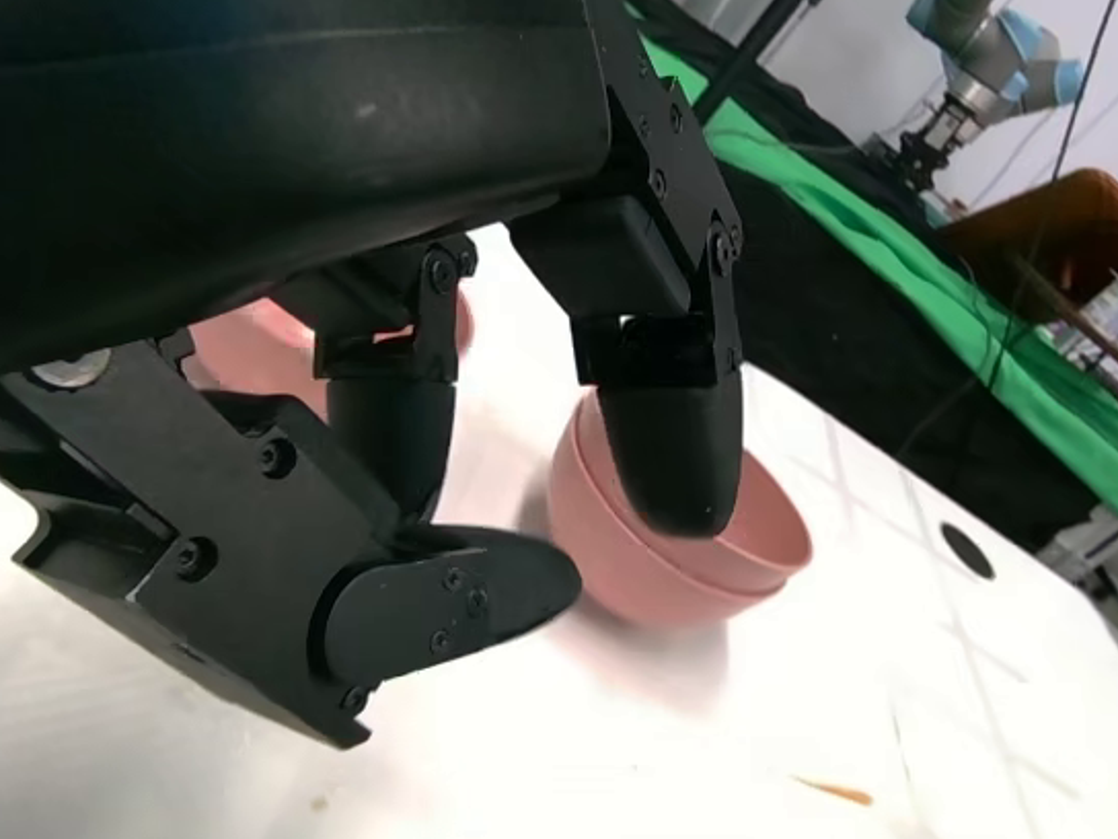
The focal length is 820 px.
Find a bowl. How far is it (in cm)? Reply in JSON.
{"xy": [629, 580], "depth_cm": 30.9}
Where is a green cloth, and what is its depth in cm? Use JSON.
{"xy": [1059, 402], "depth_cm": 100.8}
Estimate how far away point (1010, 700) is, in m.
0.520
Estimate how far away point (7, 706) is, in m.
0.193
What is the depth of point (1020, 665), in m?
0.571
